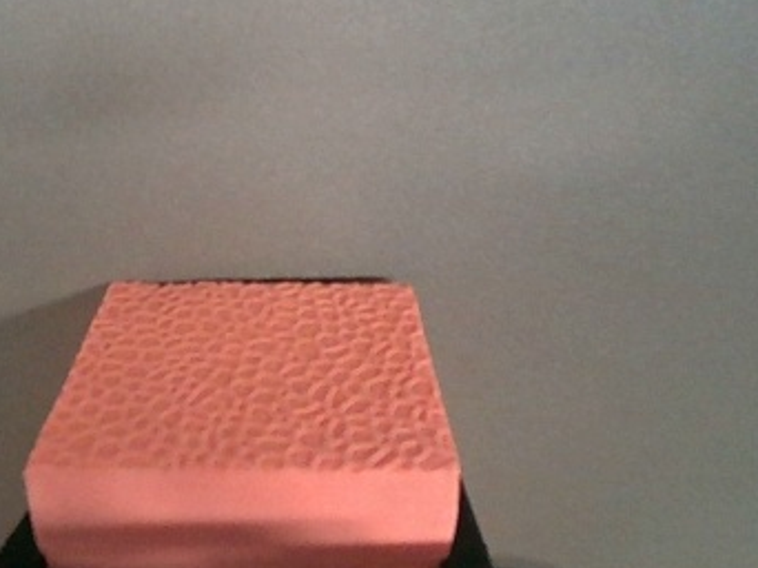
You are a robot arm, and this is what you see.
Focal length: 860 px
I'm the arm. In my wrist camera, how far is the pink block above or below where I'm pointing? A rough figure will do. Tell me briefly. 3 cm up in the wrist view.
